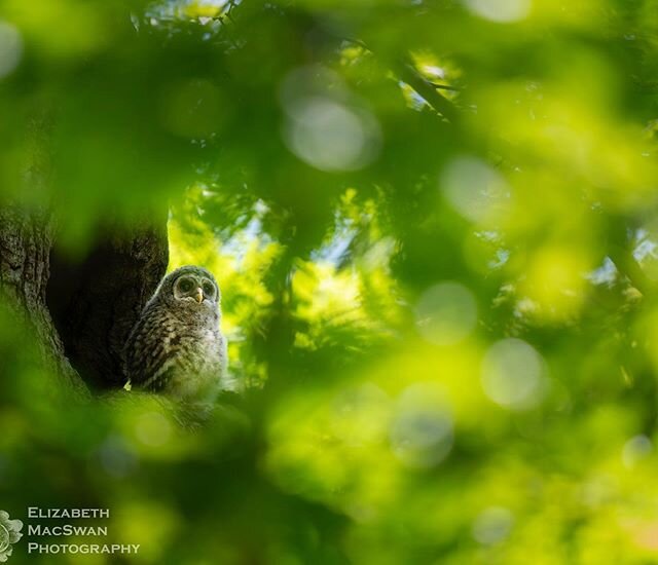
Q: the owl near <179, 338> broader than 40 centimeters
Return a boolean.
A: False
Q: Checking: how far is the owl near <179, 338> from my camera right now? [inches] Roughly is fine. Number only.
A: 92
